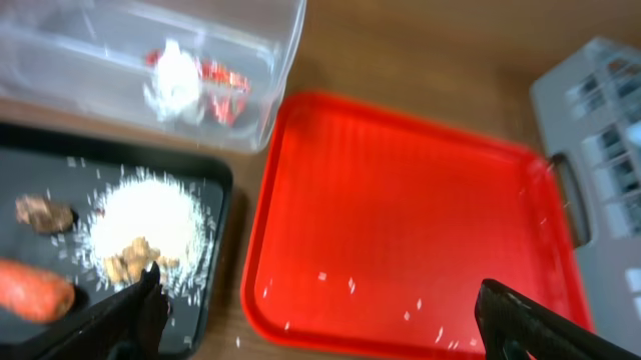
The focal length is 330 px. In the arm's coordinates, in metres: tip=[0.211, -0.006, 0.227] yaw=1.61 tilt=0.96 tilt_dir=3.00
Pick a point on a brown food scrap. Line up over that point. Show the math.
Brown food scrap: pixel (47, 215)
Spot straight below the gripper: (257, 331)
Gap right in the image ≈ -0.186 m
Gap up in the image ≈ 0.085 m
Image right, in the arm's axes = (cos(yaw), sin(yaw)) = (cos(1.61), sin(1.61)) = (-0.039, 0.999)
Image up, in the arm's axes = (-sin(yaw), cos(yaw)) = (-0.999, -0.039)
Move = gap right × image right + gap up × image up = -0.186 × (-0.039, 0.999) + 0.085 × (-0.999, -0.039) = (-0.078, -0.189) m
Goal = tip + move = (0.211, -0.006) + (-0.078, -0.189) = (0.133, -0.195) m
Distance to move = √((-0.078)² + (-0.189)²) = 0.204 m
Lined up already (within 0.02 m)? 0.204 ≥ 0.02, so no
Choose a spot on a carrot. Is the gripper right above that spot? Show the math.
Carrot: pixel (36, 293)
Spot straight below the gripper: (257, 331)
Gap right in the image ≈ -0.171 m
Gap up in the image ≈ 0.023 m
Image right, in the arm's axes = (cos(yaw), sin(yaw)) = (cos(1.61), sin(1.61)) = (-0.039, 0.999)
Image up, in the arm's axes = (-sin(yaw), cos(yaw)) = (-0.999, -0.039)
Move = gap right × image right + gap up × image up = -0.171 × (-0.039, 0.999) + 0.023 × (-0.999, -0.039) = (-0.016, -0.172) m
Goal = tip + move = (0.211, -0.006) + (-0.016, -0.172) = (0.195, -0.178) m
Distance to move = √((-0.016)² + (-0.172)²) = 0.173 m
Lined up (within 0.02 m)? 0.173 ≥ 0.02, so no
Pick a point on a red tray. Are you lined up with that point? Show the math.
Red tray: pixel (411, 209)
Spot straight below the gripper: (257, 331)
Gap right in the image ≈ 0.175 m
Gap up in the image ≈ 0.141 m
Image right, in the arm's axes = (cos(yaw), sin(yaw)) = (cos(1.61), sin(1.61)) = (-0.039, 0.999)
Image up, in the arm's axes = (-sin(yaw), cos(yaw)) = (-0.999, -0.039)
Move = gap right × image right + gap up × image up = 0.175 × (-0.039, 0.999) + 0.141 × (-0.999, -0.039) = (-0.148, 0.169) m
Goal = tip + move = (0.211, -0.006) + (-0.148, 0.169) = (0.063, 0.163) m
Distance to move = √((-0.148)² + 0.169²) = 0.225 m
Lined up (within 0.02 m)? 0.225 ≥ 0.02, so no
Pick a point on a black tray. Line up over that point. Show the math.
Black tray: pixel (36, 150)
Spot straight below the gripper: (257, 331)
Gap right in the image ≈ -0.233 m
Gap up in the image ≈ 0.160 m
Image right, in the arm's axes = (cos(yaw), sin(yaw)) = (cos(1.61), sin(1.61)) = (-0.039, 0.999)
Image up, in the arm's axes = (-sin(yaw), cos(yaw)) = (-0.999, -0.039)
Move = gap right × image right + gap up × image up = -0.233 × (-0.039, 0.999) + 0.160 × (-0.999, -0.039) = (-0.151, -0.239) m
Goal = tip + move = (0.211, -0.006) + (-0.151, -0.239) = (0.060, -0.245) m
Distance to move = √((-0.151)² + (-0.239)²) = 0.283 m
Lined up already (within 0.02 m)? 0.283 ≥ 0.02, so no
